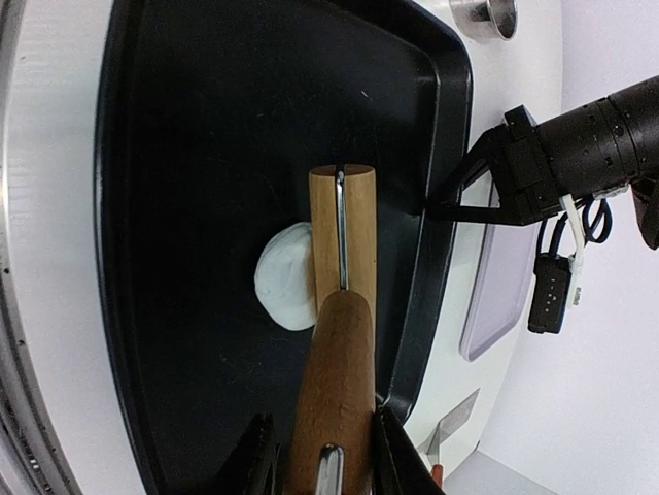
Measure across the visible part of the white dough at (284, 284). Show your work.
Actual span ≈ 5.4 cm
Edge pixels: (281, 231), (287, 329)
Apparent span = √((287 − 281)² + (329 − 231)²) = 98 px
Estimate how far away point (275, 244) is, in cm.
17.7
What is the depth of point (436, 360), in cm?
36.1
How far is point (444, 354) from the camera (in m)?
0.37
